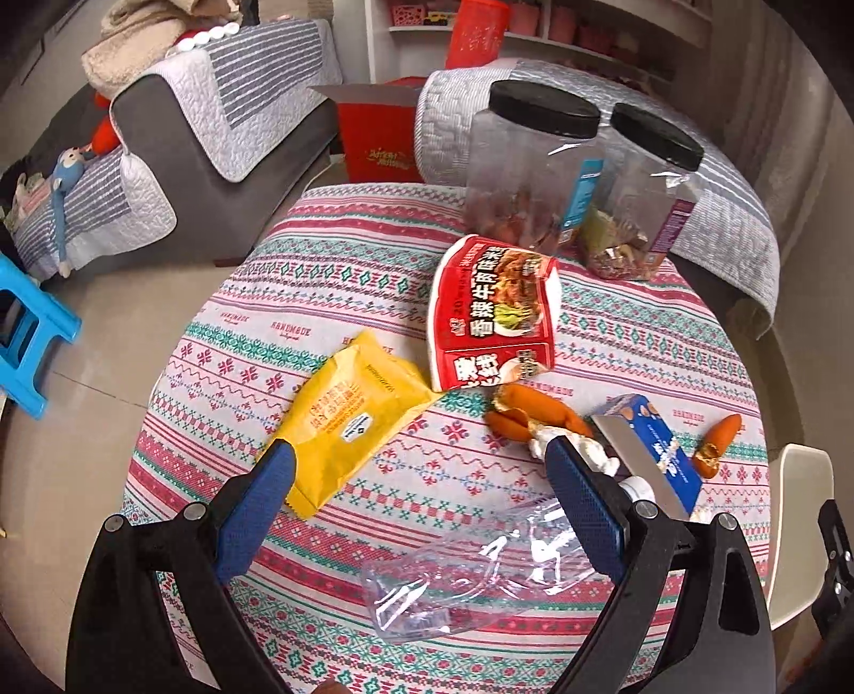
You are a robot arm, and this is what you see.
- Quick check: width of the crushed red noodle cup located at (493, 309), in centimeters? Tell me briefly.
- The real width of the crushed red noodle cup located at (493, 309) is roughly 8.9 centimeters.
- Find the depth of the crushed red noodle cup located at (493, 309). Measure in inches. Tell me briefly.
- The crushed red noodle cup located at (493, 309) appears at a camera distance of 8.5 inches.
